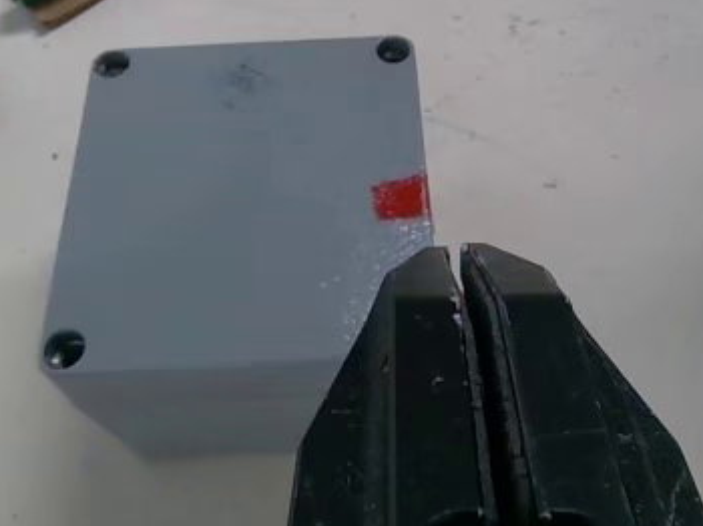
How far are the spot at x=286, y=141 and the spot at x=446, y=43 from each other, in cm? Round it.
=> 10 cm
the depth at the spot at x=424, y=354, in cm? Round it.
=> 7 cm
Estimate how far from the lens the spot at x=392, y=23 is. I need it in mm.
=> 245 mm
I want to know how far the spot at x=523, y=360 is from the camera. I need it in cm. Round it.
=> 7 cm
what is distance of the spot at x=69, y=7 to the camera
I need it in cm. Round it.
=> 25 cm
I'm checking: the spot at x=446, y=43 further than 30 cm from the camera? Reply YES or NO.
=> NO
